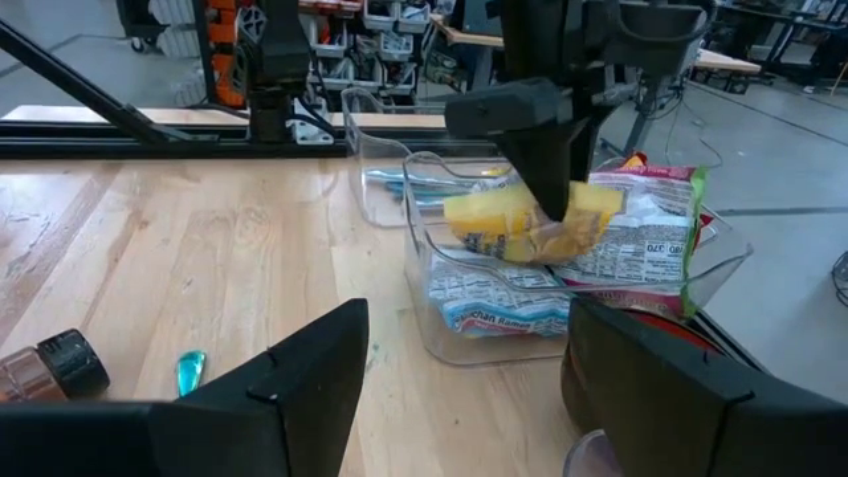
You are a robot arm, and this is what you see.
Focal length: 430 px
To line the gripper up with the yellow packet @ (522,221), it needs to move 6 centimeters right.
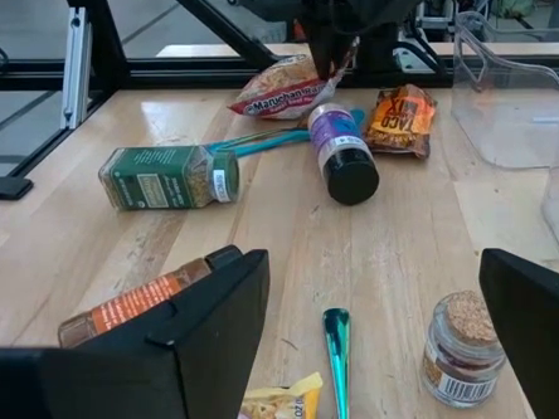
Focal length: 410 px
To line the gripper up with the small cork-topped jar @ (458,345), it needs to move 5 centimeters right.
